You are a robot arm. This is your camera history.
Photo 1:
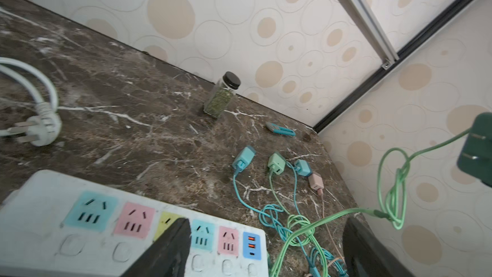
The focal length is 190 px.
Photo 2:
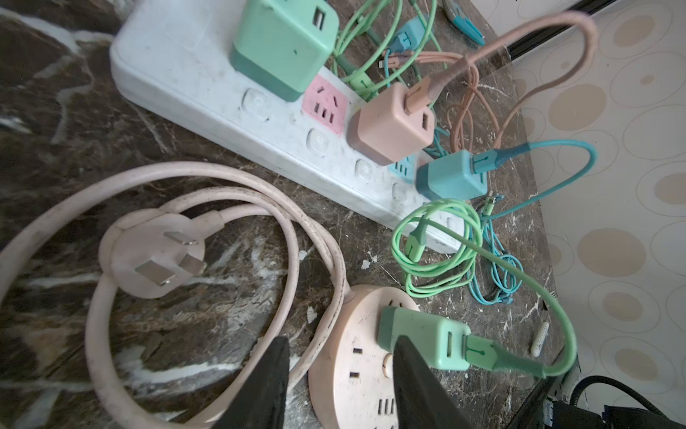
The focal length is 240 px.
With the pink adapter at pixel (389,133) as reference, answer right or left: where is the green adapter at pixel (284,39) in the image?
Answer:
left
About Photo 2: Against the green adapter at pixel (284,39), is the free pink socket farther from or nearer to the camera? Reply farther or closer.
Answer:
farther
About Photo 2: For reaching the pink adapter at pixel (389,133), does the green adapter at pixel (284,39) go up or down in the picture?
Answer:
down
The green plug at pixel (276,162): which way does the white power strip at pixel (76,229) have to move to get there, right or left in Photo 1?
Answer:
right
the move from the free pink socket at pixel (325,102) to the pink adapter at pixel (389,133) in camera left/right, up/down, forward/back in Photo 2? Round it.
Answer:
4 cm to the right; 3 cm down; 1 cm back
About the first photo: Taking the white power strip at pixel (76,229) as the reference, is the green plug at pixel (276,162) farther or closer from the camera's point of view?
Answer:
farther
